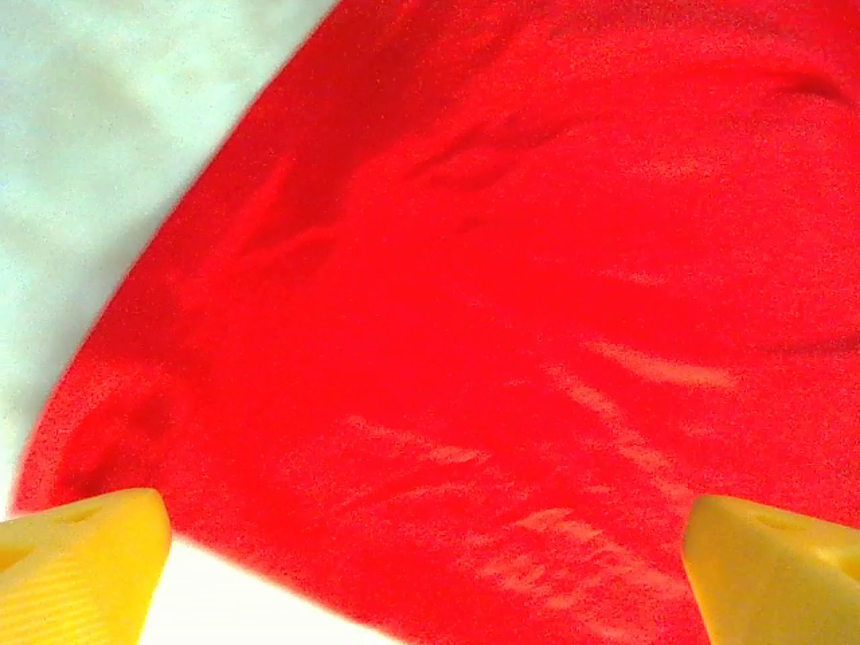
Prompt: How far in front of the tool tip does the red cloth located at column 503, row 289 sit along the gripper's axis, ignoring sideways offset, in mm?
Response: About 131 mm, forward only.

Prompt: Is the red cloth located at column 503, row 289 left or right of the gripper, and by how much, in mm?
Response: About 31 mm right.

